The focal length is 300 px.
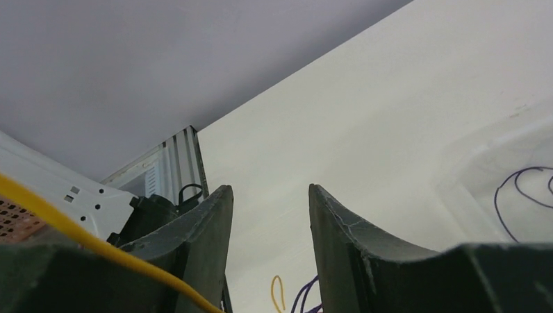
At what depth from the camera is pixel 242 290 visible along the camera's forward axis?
408mm

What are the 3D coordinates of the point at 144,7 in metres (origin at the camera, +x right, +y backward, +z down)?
(-0.226, -0.508, -0.256)

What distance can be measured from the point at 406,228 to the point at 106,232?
0.352 metres

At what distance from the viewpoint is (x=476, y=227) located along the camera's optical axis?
1.008 ft

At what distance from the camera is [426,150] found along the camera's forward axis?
411 millimetres

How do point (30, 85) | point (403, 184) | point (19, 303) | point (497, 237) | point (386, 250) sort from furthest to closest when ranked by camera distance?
1. point (30, 85)
2. point (403, 184)
3. point (497, 237)
4. point (386, 250)
5. point (19, 303)

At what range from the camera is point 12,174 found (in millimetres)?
288

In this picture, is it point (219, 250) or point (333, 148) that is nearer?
point (219, 250)

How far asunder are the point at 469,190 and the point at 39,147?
765mm

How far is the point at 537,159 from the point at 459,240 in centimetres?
13.1

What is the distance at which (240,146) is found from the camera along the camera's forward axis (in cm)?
57.5

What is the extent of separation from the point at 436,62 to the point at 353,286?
523 mm

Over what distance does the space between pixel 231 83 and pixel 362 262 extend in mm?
632

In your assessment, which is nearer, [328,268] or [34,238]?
[328,268]

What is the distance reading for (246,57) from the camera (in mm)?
626

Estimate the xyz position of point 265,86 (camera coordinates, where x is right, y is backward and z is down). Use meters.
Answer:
(-0.025, -0.686, -0.160)

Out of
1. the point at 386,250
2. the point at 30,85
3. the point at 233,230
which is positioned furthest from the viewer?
the point at 30,85

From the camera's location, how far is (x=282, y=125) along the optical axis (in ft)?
1.836

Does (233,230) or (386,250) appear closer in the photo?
(386,250)

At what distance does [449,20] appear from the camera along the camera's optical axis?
532mm

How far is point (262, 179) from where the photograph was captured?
50.5 cm

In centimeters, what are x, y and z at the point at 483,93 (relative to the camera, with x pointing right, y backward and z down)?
(29.2, -42.4, -8.9)

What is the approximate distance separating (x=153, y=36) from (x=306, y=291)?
49.8 cm
